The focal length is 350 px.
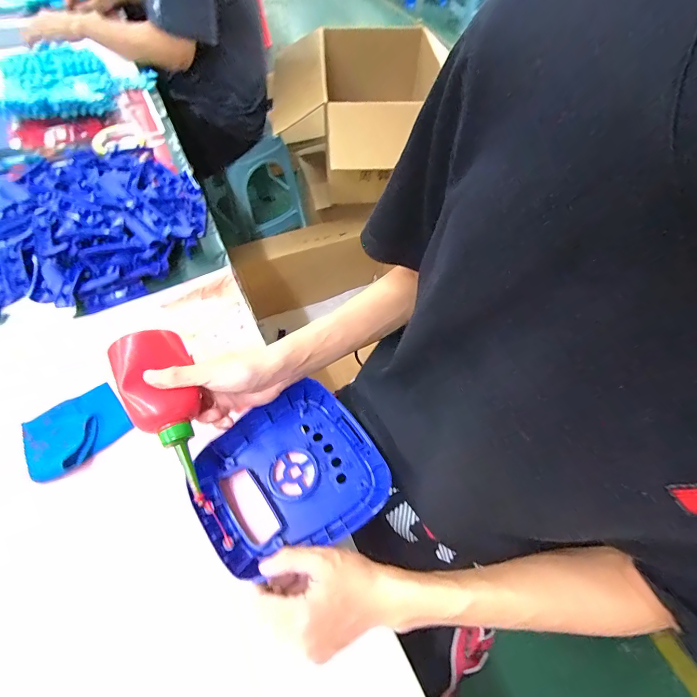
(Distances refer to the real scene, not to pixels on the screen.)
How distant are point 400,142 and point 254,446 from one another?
2.928 feet

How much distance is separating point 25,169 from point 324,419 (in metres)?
0.713

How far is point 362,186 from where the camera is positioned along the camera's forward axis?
118.5 cm

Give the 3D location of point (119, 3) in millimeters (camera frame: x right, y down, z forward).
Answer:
(-707, -1067, 1091)

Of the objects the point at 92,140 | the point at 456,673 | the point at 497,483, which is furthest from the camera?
the point at 92,140

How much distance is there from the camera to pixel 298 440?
41.6 centimetres

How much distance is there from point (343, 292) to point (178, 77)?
2.737 ft

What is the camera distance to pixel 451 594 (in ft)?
0.988

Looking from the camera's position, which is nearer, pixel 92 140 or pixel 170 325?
pixel 170 325

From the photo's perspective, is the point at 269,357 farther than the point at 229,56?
No

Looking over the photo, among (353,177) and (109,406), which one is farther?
(353,177)

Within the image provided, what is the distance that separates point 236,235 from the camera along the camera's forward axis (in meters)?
1.819

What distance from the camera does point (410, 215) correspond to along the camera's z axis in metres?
0.333

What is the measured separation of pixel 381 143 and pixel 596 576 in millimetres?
978

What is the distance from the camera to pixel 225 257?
565 millimetres

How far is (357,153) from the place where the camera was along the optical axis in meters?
0.928

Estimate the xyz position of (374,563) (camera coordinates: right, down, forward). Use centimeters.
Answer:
(2.3, 19.2, 31.5)

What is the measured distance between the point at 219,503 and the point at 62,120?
0.877 meters

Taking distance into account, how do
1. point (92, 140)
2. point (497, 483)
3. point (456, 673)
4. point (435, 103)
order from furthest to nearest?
1. point (92, 140)
2. point (456, 673)
3. point (497, 483)
4. point (435, 103)

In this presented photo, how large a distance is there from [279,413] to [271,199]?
1677 millimetres

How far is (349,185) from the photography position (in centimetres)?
118.7

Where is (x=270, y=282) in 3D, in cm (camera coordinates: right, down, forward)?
(-27.9, -23.6, 125.8)

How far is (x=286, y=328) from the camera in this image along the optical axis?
139.0cm
